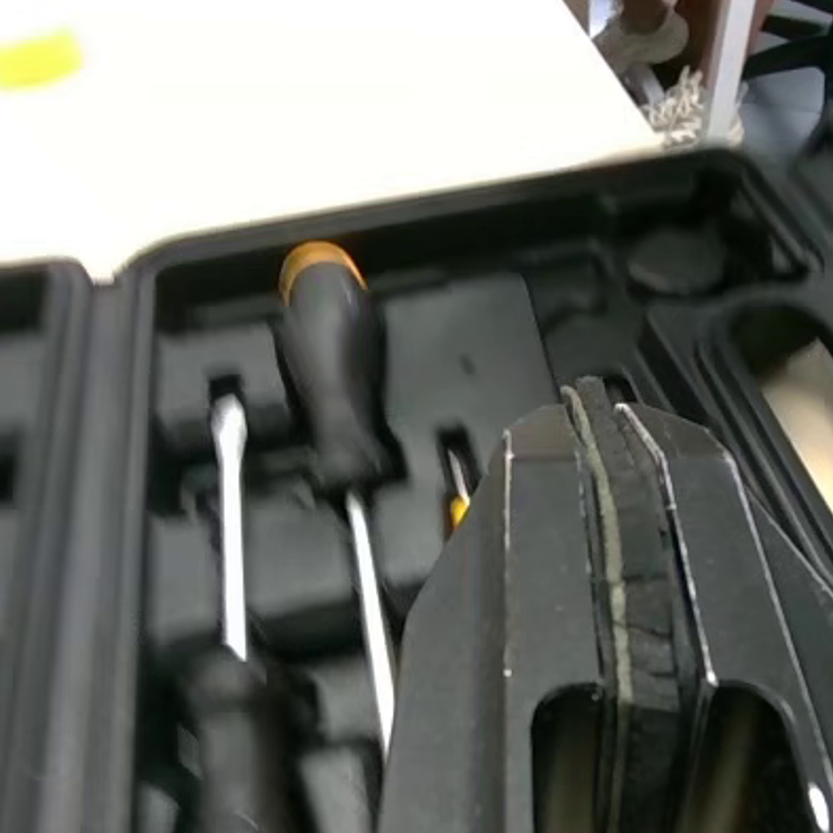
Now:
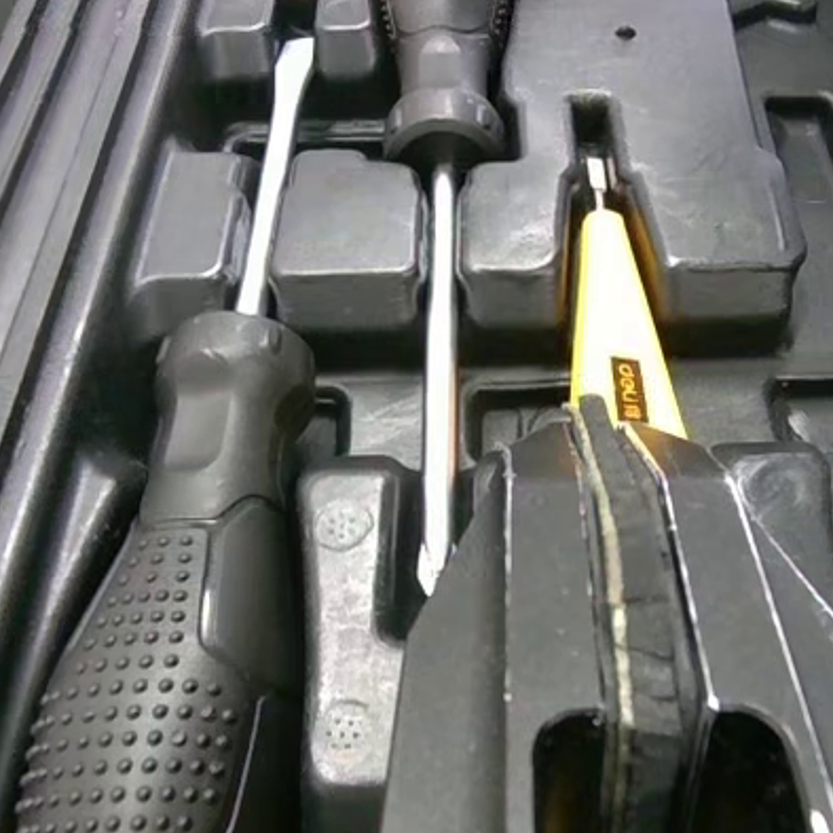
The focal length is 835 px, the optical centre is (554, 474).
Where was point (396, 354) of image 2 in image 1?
[347, 647]
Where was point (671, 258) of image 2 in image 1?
hidden
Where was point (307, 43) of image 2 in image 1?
[239, 414]
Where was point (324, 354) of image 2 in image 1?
[295, 657]
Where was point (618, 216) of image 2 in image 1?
hidden
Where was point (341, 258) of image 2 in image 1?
[297, 590]
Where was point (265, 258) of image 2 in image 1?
[240, 597]
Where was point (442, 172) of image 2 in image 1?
[356, 503]
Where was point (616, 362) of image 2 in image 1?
hidden
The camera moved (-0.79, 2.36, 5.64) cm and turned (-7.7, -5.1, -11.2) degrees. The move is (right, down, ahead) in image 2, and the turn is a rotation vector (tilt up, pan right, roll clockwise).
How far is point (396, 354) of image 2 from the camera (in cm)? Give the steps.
Match in image 1: (347, 647)
Lens distortion: small
With the camera's turn undone = (347, 647) rotated by (7.7, 5.1, 11.2) degrees = (409, 496)
Disparity in y = 496 - 354 = 142 px
Pixels from centre = 496 - 474 = 22 px
Depth = (focal length * move down - pixels from centre * move ahead) / disparity = (835 * 2.36 - 22 * 5.64) / 142 = (1970.6 - 124.08) / 142 = 1846.52 / 142 = 13.0 cm
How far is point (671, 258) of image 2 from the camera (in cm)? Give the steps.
Match in image 1: hidden, so can't triangulate
Depth by eye ~ 12.4 cm
